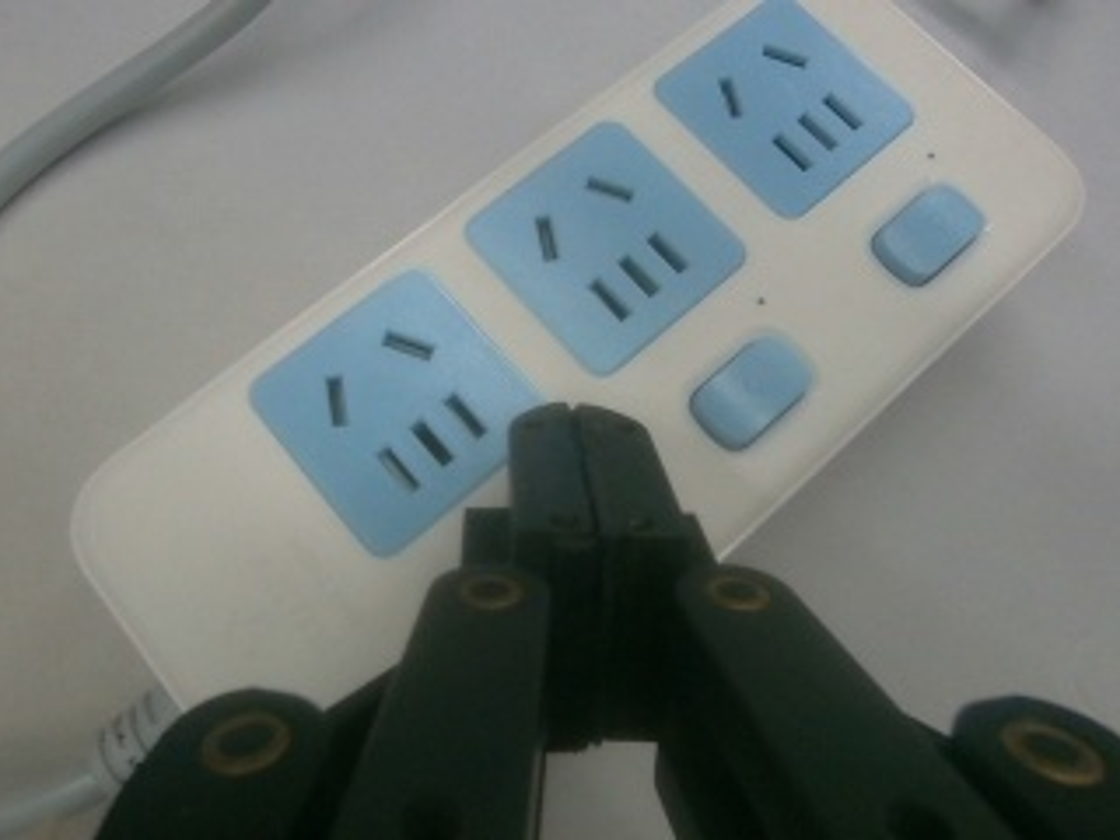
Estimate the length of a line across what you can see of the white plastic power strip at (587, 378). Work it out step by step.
Real size ≈ 16.5 cm
Edge pixels: (165, 689), (986, 85)
Size in the image = √((986 - 165)² + (689 - 85)²) = 1019 px
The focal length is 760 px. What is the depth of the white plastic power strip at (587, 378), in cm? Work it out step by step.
Depth = focal length · real size / size in the image = 760 · 16.5 / 1019 = 12.3 cm
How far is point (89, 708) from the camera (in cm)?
12.9
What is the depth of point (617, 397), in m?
0.115
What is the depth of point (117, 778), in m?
0.110
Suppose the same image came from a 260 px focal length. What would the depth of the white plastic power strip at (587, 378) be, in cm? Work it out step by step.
Depth = focal length · real size / size in the image = 260 · 16.5 / 1019 = 4.2 cm
